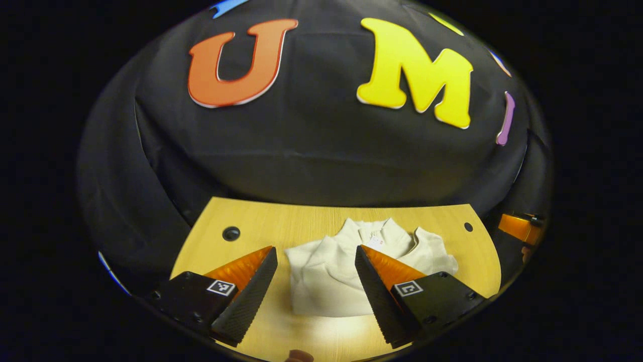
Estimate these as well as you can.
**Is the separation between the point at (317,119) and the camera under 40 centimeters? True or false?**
true

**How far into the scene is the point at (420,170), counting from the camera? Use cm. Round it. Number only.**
39

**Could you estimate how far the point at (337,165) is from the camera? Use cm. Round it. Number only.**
40

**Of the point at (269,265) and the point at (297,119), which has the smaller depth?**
point at (269,265)

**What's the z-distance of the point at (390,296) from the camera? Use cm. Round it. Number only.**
7

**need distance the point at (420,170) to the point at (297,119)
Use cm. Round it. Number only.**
36

